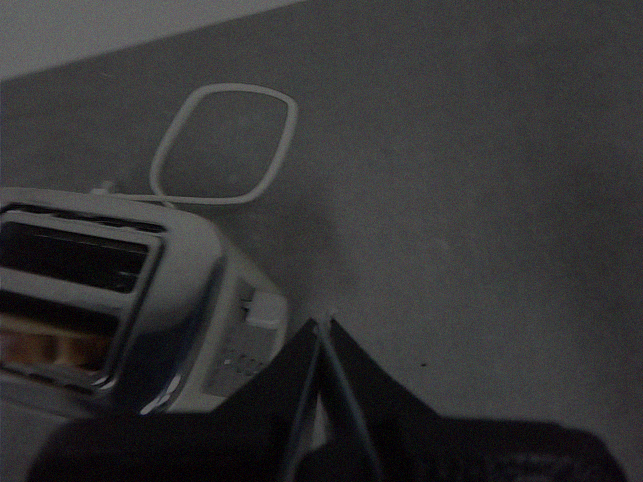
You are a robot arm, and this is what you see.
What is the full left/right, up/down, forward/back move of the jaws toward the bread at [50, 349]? 17.0cm left / 9.1cm down / 12.0cm forward.
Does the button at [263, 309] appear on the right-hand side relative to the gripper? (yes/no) No.
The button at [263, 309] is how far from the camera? 33.6cm.
